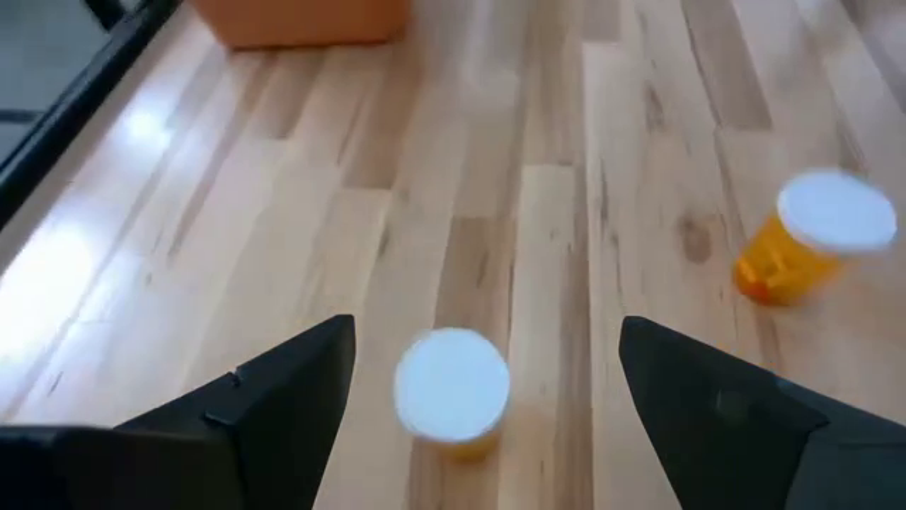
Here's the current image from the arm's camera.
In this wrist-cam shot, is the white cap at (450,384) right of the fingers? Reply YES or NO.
NO

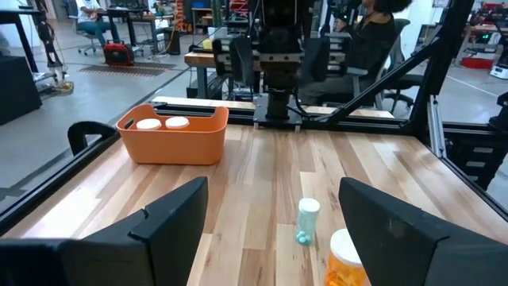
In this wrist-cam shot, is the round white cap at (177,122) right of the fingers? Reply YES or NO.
NO

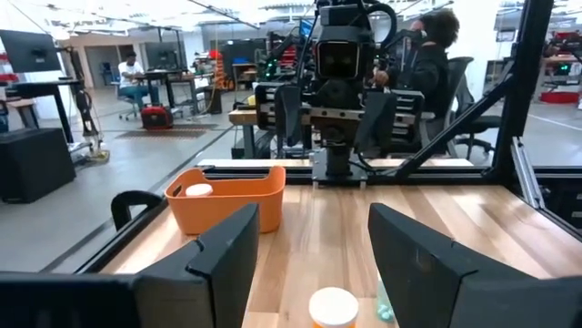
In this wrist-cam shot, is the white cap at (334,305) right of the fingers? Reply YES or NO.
YES

